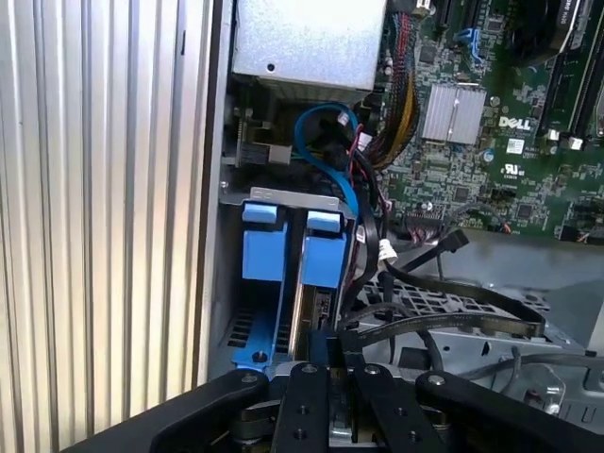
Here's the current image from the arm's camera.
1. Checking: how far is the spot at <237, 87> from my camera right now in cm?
About 18.0 cm.
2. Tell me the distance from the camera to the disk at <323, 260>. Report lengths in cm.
About 19.1 cm.
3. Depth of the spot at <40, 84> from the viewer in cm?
About 32.1 cm.
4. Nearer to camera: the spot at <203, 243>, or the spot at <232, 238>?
The spot at <203, 243>.
